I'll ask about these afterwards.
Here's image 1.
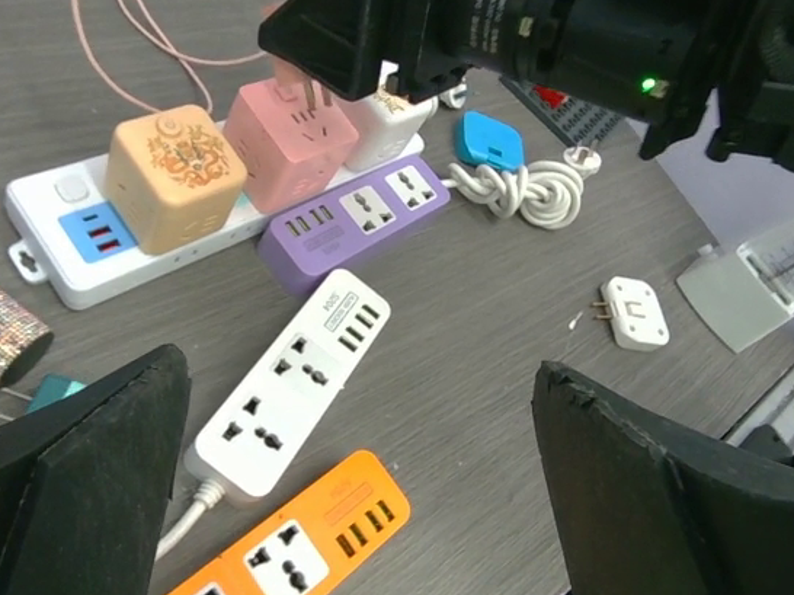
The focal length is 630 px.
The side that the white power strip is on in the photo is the left.
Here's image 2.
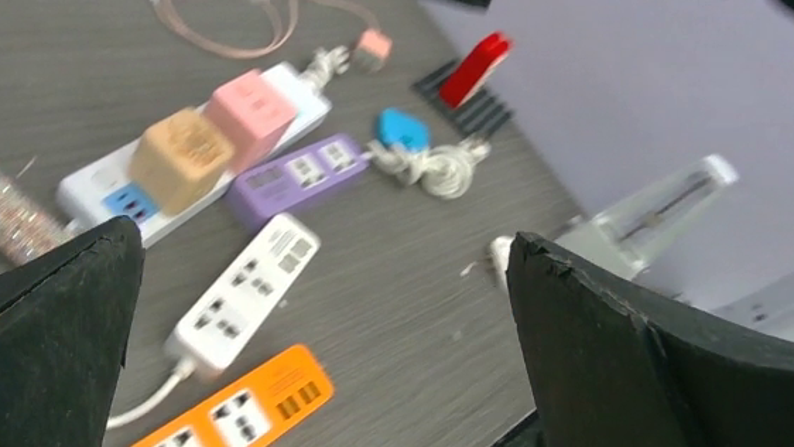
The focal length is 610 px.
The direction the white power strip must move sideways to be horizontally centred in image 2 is right.
